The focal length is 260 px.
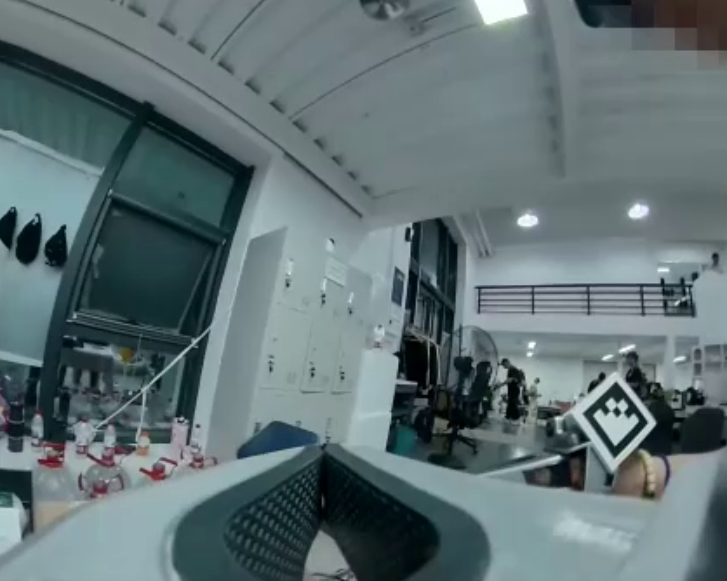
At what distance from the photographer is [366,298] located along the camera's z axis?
6.661 feet

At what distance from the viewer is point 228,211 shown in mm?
1973

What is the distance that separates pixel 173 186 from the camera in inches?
64.21

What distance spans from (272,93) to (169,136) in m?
0.851

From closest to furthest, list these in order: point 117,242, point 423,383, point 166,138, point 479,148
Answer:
point 117,242
point 166,138
point 479,148
point 423,383

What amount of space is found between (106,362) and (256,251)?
4.086 feet

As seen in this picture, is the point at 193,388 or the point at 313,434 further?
the point at 193,388

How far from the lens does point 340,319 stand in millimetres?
1758

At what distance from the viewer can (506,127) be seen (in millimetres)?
1758

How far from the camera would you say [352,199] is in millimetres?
2645

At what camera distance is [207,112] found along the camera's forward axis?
1446 mm

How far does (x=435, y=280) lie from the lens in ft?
19.067

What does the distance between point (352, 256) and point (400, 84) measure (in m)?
1.608

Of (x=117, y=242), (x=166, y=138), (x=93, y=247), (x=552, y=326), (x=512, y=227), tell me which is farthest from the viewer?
(x=512, y=227)

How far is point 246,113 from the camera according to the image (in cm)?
162.1

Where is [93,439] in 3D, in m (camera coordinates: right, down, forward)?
(-1.461, 0.800, 0.847)

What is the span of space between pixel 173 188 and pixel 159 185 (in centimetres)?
11.2

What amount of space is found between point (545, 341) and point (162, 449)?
7723 millimetres

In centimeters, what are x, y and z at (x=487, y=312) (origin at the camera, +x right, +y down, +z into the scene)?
(337.7, 54.6, 690.4)

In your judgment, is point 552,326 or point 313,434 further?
point 552,326

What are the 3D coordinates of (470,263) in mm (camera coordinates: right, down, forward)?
(2962, -766, 7172)

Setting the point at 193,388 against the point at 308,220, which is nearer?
the point at 193,388

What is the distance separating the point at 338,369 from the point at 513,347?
257.65 inches
